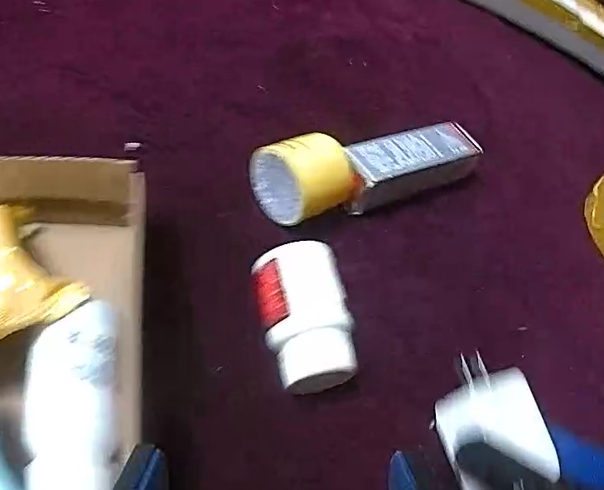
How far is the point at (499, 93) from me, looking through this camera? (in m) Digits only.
0.404
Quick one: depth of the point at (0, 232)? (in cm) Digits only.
17.8
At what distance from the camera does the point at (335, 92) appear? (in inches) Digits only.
13.4
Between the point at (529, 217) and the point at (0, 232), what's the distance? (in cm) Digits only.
30.6
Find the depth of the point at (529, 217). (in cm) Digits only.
31.8
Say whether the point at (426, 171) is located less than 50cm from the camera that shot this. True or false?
True
